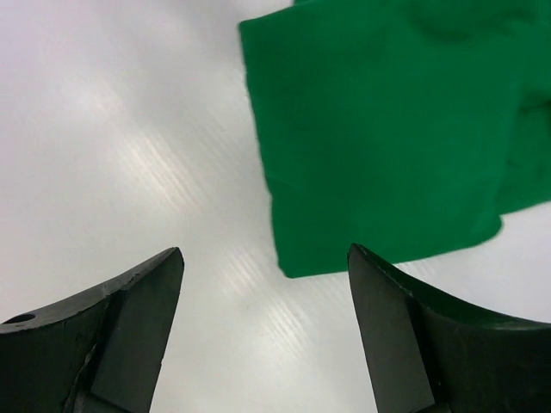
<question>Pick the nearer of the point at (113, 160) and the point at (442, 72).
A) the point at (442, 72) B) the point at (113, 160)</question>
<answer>A)</answer>
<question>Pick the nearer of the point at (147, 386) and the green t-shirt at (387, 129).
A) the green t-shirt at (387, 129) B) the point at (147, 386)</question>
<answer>B)</answer>
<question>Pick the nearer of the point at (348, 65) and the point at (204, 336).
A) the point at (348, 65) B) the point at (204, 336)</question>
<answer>A)</answer>
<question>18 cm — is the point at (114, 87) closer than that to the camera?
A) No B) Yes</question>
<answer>A)</answer>
